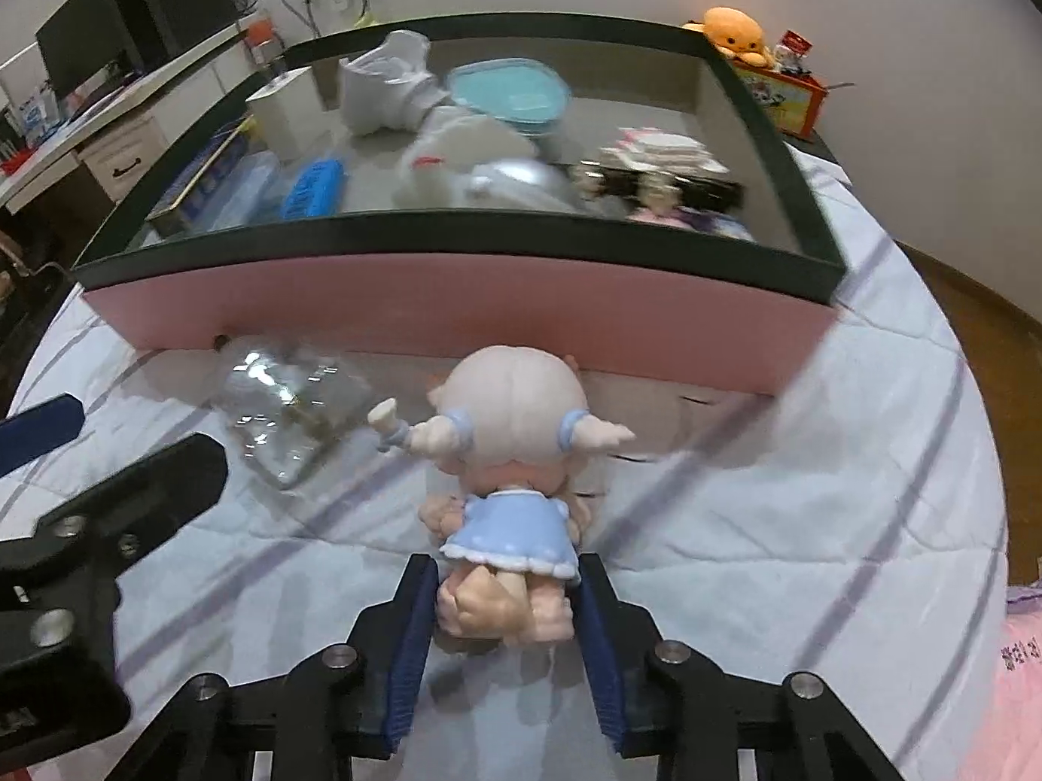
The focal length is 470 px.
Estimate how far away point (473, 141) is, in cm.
12.8
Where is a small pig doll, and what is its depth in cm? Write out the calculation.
Pixel: (512, 428)
Opposite edges: (475, 353), (573, 634)
Apparent size = sqrt((573 - 475)**2 + (634 - 353)**2) = 298 px
True size ~ 7.1 cm
Distance = focal length * true size / apparent size = 470 * 7.1 / 298 = 11.2 cm
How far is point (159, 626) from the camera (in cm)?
11.8
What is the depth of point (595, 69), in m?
0.214
